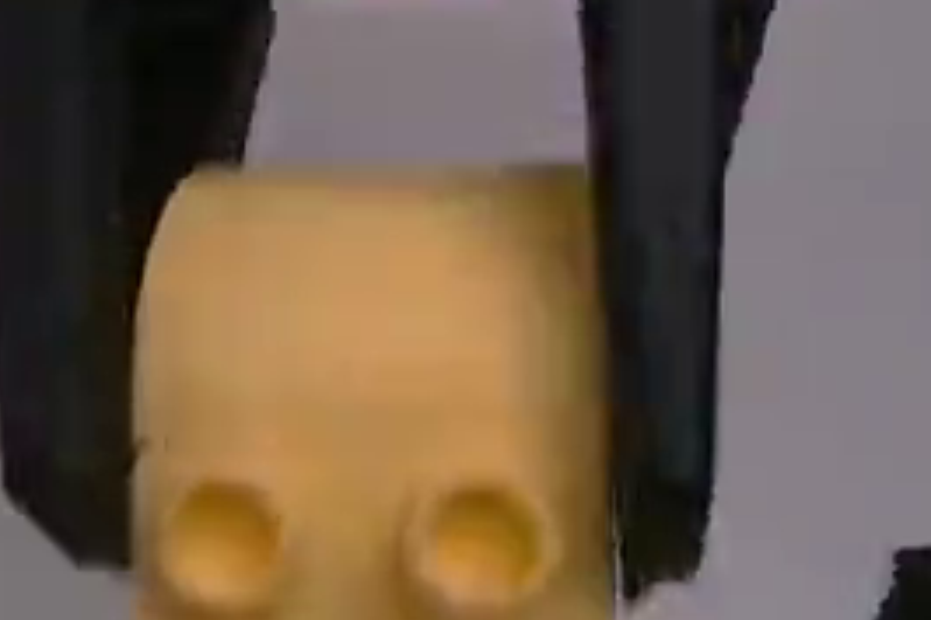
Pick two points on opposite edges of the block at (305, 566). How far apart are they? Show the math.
True size ≈ 2.8 cm
Edge pixels: (135, 569), (611, 563)
Size in the image = √((611 − 135)² + (569 − 563)²) = 476 px
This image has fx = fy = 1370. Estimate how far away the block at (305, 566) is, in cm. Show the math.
Depth = focal length × true size ÷ size in the image = 1370 × 2.8 ÷ 476 = 8.1 cm
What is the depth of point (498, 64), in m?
0.385
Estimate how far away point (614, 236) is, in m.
0.078
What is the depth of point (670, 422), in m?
0.075
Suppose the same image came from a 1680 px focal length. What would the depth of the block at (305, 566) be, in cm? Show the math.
Depth = focal length × true size ÷ size in the image = 1680 × 2.8 ÷ 476 = 9.9 cm
